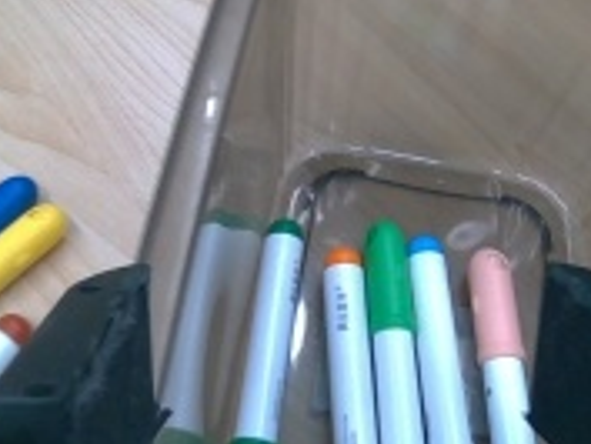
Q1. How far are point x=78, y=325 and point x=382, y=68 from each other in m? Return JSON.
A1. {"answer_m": 0.229}

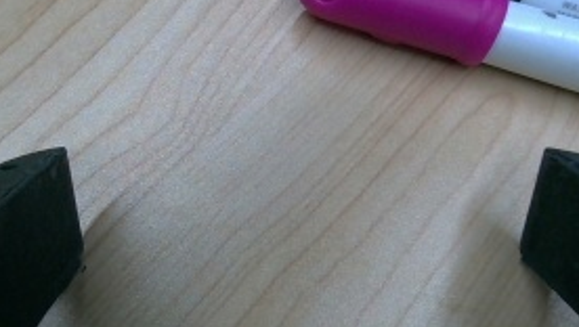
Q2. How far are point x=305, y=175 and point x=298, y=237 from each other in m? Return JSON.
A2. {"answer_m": 0.015}

